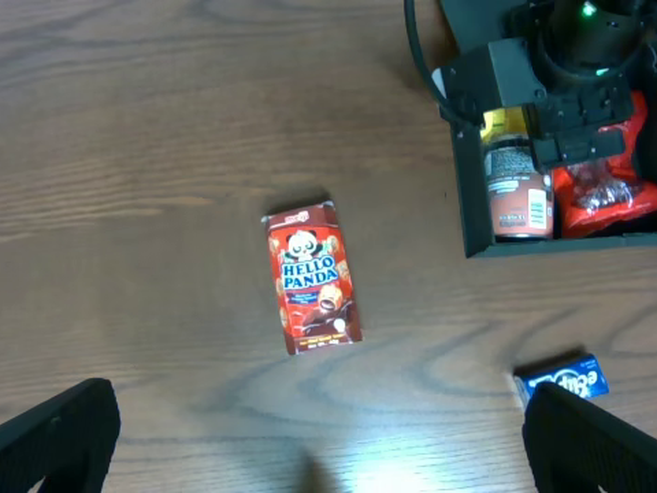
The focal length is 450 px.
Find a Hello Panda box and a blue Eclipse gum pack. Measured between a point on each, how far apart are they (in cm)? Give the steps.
Hello Panda box: pixel (305, 240), depth ~ 44.9 cm
Blue Eclipse gum pack: pixel (579, 375), depth ~ 43.2 cm
Difference across the image ~ 30.0 cm
Depth difference = 44.9 - 43.2 = 1.7 cm
Straight-line distance = sqrt(difference across the image**2 + depth difference**2) = sqrt(30.0**2 + 1.7**2) = 30.0 cm
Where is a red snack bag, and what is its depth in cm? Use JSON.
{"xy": [604, 196], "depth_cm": 42.9}
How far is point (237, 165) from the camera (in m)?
0.516
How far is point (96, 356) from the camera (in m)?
0.491
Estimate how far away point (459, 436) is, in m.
0.453
